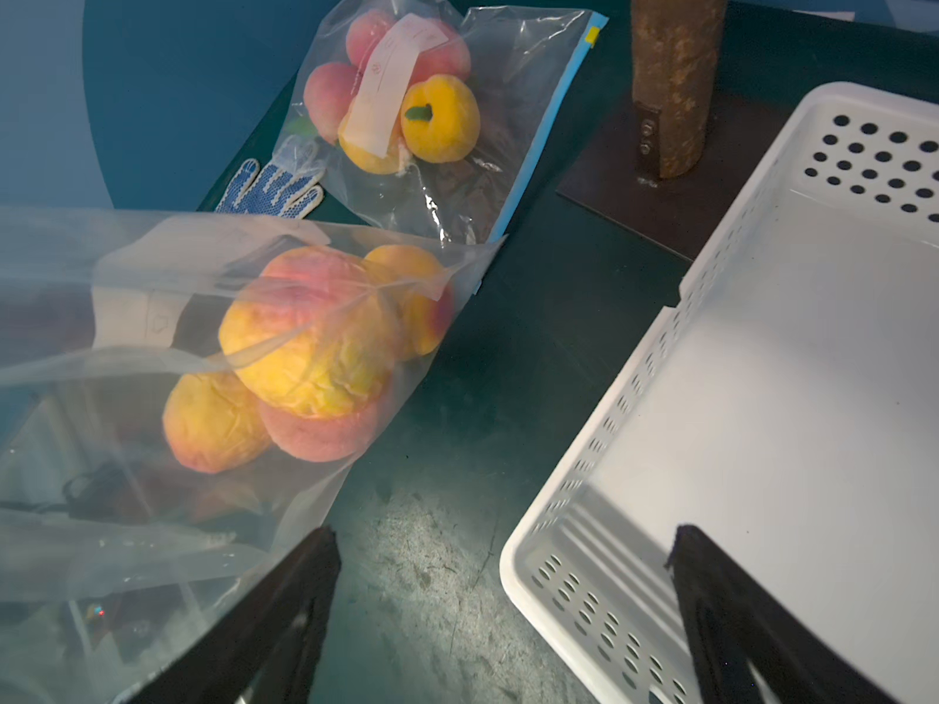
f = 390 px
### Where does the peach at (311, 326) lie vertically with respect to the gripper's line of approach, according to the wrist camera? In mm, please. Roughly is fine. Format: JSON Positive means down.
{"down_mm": -5}

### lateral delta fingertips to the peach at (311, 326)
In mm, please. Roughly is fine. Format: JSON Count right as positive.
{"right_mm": -91}

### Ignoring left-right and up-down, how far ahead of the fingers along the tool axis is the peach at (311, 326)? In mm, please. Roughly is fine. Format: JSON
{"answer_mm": 108}

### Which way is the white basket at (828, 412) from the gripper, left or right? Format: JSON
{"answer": "right"}

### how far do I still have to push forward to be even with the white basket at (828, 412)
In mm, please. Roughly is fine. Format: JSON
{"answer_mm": 147}

